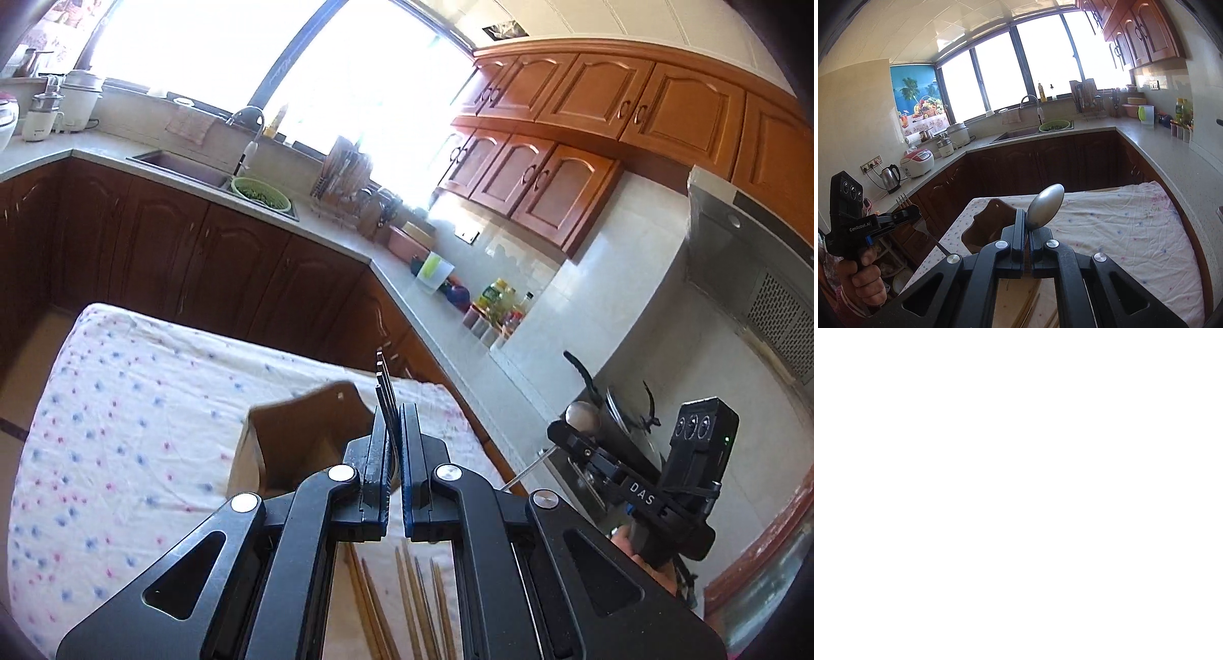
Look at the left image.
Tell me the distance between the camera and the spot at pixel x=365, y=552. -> About 0.307 m
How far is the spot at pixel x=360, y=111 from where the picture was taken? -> About 1.525 m
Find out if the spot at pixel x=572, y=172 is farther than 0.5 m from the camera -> Yes
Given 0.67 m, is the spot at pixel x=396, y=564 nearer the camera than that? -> Yes
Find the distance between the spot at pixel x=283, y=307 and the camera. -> About 1.317 m
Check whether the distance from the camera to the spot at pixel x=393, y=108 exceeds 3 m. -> No
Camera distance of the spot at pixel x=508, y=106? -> About 1.090 m
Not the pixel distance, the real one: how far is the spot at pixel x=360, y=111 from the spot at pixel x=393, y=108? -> About 0.207 m
